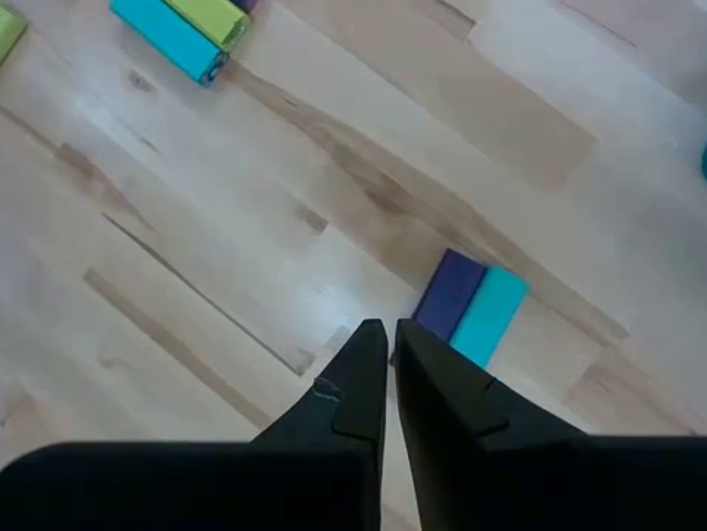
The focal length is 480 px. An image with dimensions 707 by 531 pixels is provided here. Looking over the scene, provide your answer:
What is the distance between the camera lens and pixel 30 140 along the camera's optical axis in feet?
1.04

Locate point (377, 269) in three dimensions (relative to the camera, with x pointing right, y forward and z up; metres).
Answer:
(0.015, 0.291, -0.002)

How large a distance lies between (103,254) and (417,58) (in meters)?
0.23

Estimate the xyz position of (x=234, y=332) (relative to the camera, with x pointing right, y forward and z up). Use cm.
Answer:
(-7.5, 30.5, -4.3)

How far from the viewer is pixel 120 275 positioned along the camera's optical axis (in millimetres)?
313

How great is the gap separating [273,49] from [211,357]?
7.76 inches

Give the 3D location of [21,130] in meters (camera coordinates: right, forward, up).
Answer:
(-0.223, 0.318, 0.091)

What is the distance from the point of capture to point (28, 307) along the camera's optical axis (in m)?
0.32

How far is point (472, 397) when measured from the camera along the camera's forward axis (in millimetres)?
70

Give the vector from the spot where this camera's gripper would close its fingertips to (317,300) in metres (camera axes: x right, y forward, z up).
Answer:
(-0.033, 0.187, -0.003)

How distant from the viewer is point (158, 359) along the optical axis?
12.30 inches

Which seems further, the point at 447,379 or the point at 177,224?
the point at 177,224

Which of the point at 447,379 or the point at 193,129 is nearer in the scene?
the point at 447,379

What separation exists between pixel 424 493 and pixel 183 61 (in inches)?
11.19

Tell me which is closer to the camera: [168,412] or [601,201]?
[601,201]

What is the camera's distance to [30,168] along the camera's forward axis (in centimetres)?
31.8

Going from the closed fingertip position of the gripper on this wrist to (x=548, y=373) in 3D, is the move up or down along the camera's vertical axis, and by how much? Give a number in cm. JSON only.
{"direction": "down", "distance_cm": 4.5}

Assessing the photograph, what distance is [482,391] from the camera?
0.07 m

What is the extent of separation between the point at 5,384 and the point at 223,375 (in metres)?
0.16

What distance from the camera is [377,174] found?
0.945ft

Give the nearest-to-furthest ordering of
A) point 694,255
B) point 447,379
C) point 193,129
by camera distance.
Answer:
point 447,379 < point 694,255 < point 193,129

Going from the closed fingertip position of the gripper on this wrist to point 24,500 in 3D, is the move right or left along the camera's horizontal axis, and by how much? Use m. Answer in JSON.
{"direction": "left", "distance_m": 0.034}

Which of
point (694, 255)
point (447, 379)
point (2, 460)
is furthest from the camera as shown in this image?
point (2, 460)

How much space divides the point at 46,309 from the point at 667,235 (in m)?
0.39

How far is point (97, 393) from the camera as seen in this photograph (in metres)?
0.32

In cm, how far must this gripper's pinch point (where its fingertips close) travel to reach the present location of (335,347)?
19.1
